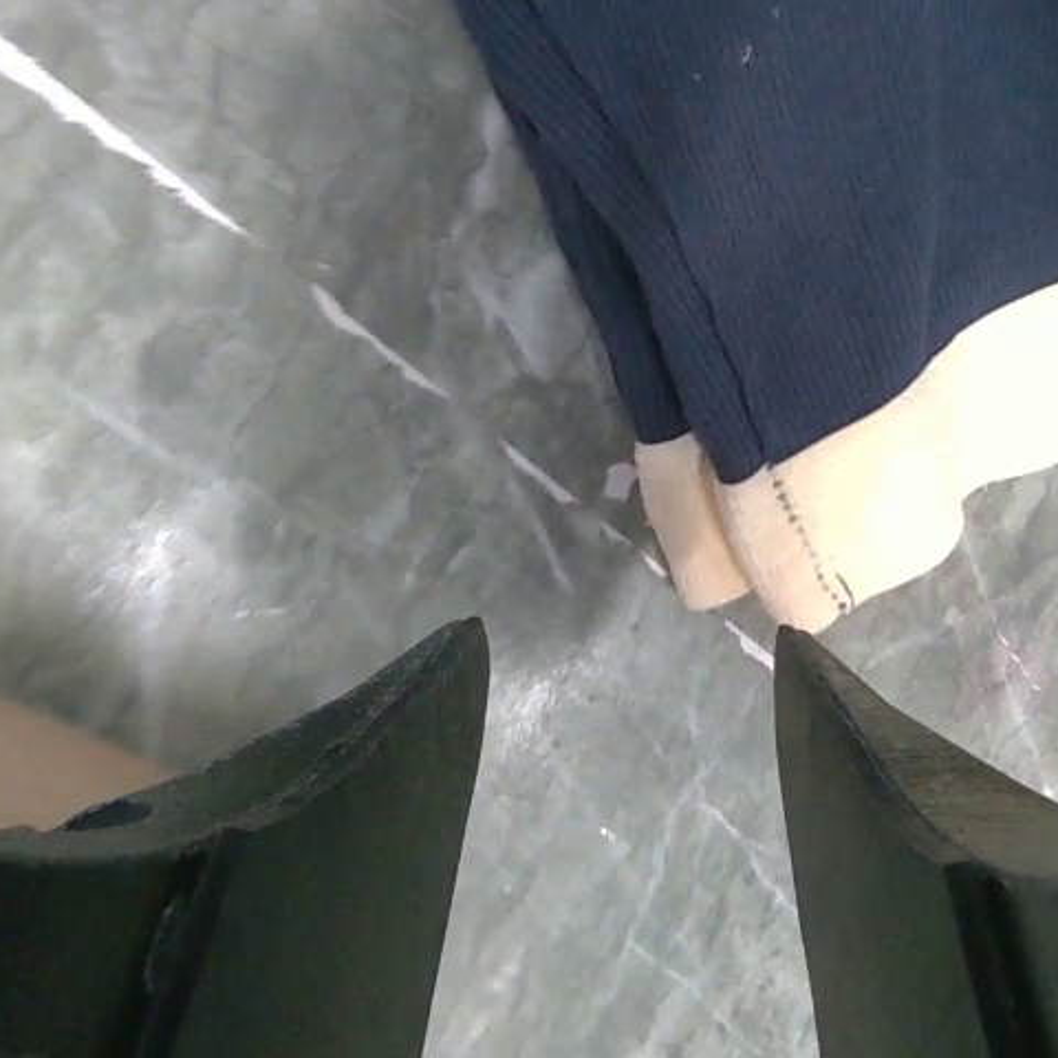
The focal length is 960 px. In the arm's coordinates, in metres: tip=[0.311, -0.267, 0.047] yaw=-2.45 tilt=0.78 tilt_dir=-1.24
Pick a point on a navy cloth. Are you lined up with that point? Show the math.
Navy cloth: pixel (829, 166)
Where the gripper would land if lowered vertically: (574, 596)
Error right in the image ~ 0.042 m
Error up in the image ~ 0.078 m
Image right, in the arm's axes = (cos(yaw), sin(yaw)) = (cos(-2.45), sin(-2.45)) = (-0.770, -0.638)
Image up, in the arm's axes = (-sin(yaw), cos(yaw)) = (0.638, -0.770)
Move = error right * image right + error up * image up = 0.042 * (-0.770, -0.638) + 0.078 * (0.638, -0.770) = (0.017, -0.087) m
New position = tip + move = (0.311, -0.267) + (0.017, -0.087) = (0.328, -0.354) m
Distance to move = sqrt(0.017**2 + (-0.087)**2) = 0.089 m
Lined up (within 0.02 m)? 0.089 >= 0.02, so no
